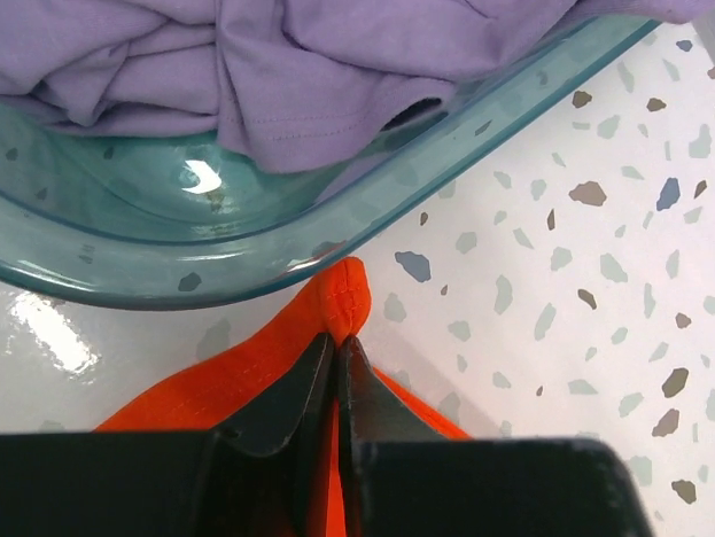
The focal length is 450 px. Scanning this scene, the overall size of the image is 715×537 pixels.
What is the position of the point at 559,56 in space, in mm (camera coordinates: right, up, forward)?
(59, 61, 128)

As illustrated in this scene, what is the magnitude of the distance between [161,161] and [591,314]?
0.215m

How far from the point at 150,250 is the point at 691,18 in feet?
0.507

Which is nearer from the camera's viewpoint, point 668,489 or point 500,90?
point 500,90

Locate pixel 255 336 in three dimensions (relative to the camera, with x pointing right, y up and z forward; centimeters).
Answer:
(-4.2, -2.8, 18.4)

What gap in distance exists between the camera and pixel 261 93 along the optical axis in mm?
155

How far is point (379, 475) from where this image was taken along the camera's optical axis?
32mm

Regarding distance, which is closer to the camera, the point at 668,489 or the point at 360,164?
the point at 360,164

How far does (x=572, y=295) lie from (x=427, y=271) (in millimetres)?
80

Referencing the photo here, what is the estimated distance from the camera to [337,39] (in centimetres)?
16.6

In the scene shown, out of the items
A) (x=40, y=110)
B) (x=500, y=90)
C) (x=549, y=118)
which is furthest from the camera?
(x=549, y=118)

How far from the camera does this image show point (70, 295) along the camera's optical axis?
0.096m

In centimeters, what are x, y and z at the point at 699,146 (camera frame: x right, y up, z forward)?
(19.3, 6.9, 24.8)

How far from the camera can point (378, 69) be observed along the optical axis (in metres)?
0.165

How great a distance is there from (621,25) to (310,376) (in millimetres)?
137

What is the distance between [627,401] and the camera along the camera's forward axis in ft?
0.763

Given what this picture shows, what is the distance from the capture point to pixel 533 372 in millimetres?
219

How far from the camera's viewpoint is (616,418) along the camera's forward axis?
0.231 metres

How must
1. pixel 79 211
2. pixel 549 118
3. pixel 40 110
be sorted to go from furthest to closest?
pixel 549 118, pixel 79 211, pixel 40 110

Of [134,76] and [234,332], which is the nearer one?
[134,76]

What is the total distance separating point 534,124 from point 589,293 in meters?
0.090

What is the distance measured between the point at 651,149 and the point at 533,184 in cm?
7.9

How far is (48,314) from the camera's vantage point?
6.59 inches
